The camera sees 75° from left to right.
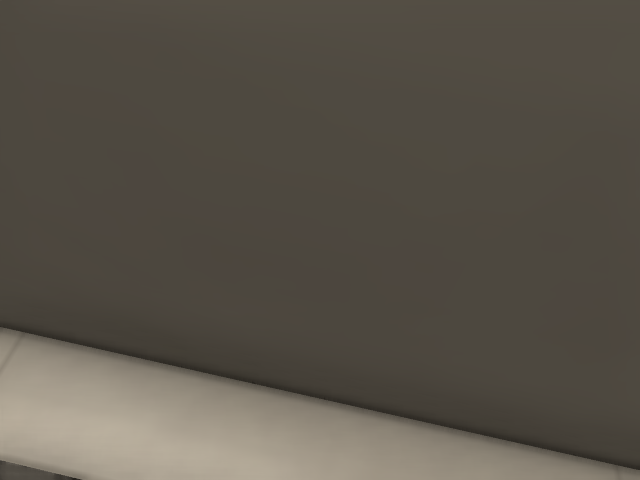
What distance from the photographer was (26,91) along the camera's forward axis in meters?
0.13

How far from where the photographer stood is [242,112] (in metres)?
0.12

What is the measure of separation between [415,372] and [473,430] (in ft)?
0.47

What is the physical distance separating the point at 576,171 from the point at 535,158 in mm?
12

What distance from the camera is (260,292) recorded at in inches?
8.56

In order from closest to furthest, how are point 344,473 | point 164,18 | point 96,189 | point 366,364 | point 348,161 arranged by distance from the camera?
1. point 164,18
2. point 348,161
3. point 96,189
4. point 366,364
5. point 344,473

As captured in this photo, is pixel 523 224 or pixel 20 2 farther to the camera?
pixel 523 224

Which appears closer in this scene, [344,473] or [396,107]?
[396,107]

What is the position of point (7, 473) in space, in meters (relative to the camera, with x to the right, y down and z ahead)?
(-0.126, 0.094, 0.167)

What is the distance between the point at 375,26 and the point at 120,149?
9.8 centimetres

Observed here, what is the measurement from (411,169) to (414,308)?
93 mm

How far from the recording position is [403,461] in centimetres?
35.4

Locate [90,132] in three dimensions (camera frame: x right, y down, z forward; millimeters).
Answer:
(-78, -36, 140)

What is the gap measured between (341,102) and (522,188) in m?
0.06

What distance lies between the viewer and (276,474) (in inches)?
13.43

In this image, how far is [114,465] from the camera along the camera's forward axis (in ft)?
1.10

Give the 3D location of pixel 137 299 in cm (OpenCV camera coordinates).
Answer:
(-11.5, 3.7, 26.1)

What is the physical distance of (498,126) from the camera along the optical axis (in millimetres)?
107

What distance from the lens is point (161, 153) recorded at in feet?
0.47

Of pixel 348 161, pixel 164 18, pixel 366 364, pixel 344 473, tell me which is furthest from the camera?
pixel 344 473

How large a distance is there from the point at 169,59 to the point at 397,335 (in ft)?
0.58

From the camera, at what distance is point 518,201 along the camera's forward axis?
0.13 m

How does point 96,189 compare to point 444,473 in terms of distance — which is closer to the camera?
point 96,189
